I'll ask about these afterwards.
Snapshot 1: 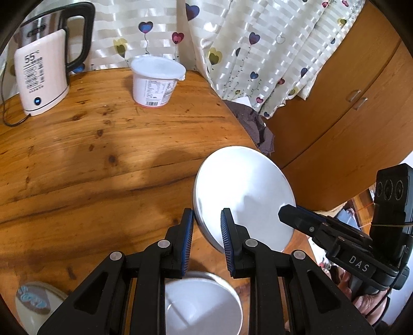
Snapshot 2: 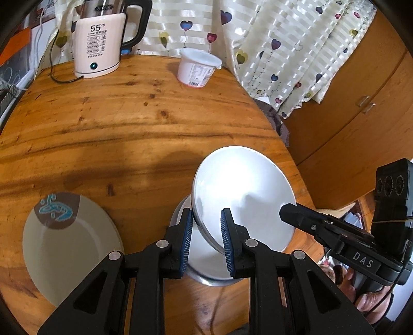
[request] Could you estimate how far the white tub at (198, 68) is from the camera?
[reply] 334 mm
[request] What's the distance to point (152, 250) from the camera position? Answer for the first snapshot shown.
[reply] 73 mm
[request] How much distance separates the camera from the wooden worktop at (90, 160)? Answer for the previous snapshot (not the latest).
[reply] 205 mm
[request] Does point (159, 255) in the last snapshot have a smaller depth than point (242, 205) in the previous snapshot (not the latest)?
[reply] yes
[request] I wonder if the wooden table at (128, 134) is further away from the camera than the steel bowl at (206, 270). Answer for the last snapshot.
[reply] yes
